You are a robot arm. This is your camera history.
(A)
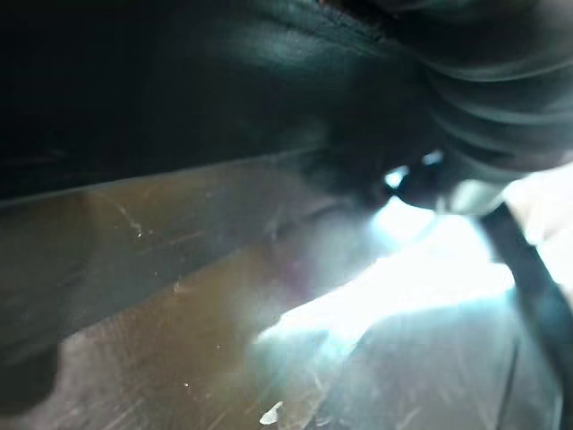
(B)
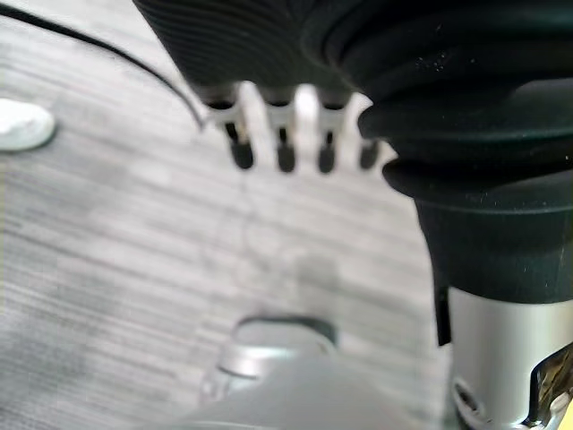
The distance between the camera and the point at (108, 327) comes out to 458 mm.
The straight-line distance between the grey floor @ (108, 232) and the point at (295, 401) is 490 mm.
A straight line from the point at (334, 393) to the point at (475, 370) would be 149 mm long.
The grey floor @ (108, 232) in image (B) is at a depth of 505 mm.
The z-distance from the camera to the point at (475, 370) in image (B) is 80 mm.
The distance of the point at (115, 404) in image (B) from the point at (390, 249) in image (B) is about 569 mm.
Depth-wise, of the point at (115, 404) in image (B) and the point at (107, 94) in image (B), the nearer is the point at (115, 404) in image (B).
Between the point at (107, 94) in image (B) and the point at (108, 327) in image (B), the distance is 473 mm.
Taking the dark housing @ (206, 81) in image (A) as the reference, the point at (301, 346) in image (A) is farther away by 25 mm.
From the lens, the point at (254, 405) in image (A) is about 67 mm away.
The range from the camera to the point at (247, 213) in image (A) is 77 mm.
